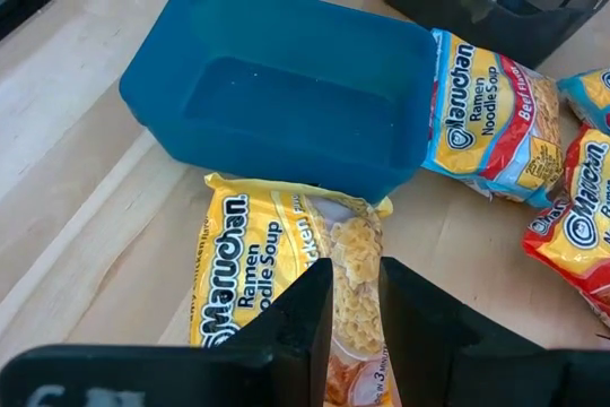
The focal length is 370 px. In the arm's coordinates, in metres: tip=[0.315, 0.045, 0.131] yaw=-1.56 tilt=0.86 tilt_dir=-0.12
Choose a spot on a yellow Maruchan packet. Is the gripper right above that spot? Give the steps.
Yellow Maruchan packet: pixel (279, 224)
Where the gripper would land: (303, 342)
Offset right in the picture: about -0.020 m
Offset up in the picture: about 0.059 m
Picture right, in the arm's axes = (cos(yaw), sin(yaw)) = (cos(-1.56), sin(-1.56)) = (0.011, -1.000)
Picture up, in the arm's axes = (-sin(yaw), cos(yaw)) = (1.000, 0.011)
Move = offset right * picture right + offset up * picture up = -0.020 * (0.011, -1.000) + 0.059 * (1.000, 0.011) = (0.059, 0.021) m
Target = tip + move = (0.315, 0.045) + (0.059, 0.021) = (0.374, 0.066) m
Distance to move = sqrt(0.059^2 + 0.021^2) = 0.063 m
Lined up (within 0.02 m)? 0.063 >= 0.02, so no
